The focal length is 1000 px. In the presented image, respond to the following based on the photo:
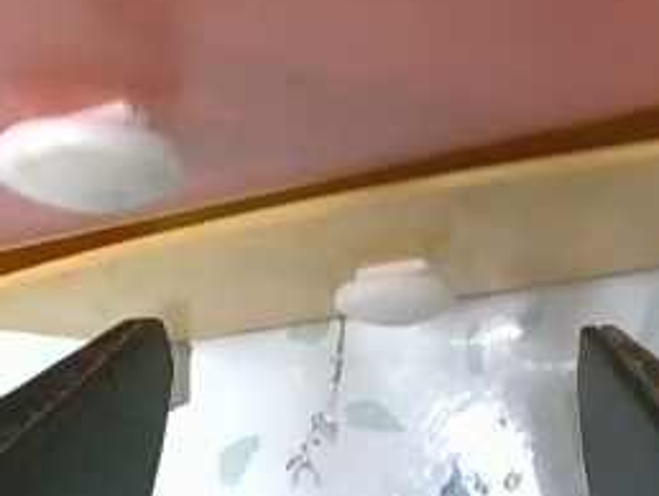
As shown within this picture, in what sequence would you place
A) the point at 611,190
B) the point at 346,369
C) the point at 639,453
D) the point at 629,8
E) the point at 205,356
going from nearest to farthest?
the point at 629,8, the point at 639,453, the point at 611,190, the point at 346,369, the point at 205,356

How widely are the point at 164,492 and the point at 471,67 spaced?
17.2 cm

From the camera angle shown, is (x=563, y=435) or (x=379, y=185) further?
(x=563, y=435)

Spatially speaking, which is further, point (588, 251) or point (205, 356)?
point (205, 356)

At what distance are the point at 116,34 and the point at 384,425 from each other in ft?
0.460

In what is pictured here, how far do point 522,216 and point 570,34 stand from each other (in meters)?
0.055

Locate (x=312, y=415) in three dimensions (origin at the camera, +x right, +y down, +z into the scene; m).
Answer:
(-0.003, 0.038, 0.229)

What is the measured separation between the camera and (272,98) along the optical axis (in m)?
0.112

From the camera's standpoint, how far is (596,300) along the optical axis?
0.651ft

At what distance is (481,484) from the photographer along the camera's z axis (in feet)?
0.671

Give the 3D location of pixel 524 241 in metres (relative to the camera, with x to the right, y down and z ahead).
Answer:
(0.033, -0.001, 0.165)

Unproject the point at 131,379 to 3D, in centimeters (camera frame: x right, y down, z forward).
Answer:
(-2.6, 1.7, 13.7)

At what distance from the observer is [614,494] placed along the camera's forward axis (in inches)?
4.90

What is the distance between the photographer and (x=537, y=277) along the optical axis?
195 mm

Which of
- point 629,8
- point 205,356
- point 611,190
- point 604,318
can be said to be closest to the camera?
point 629,8

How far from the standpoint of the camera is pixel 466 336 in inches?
8.37

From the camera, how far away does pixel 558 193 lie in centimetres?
13.8

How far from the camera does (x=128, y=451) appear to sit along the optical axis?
136 millimetres

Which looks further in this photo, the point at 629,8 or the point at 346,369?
the point at 346,369

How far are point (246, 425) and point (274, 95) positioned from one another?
14.1 cm

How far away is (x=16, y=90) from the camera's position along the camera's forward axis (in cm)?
10.8

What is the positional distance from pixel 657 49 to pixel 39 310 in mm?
140
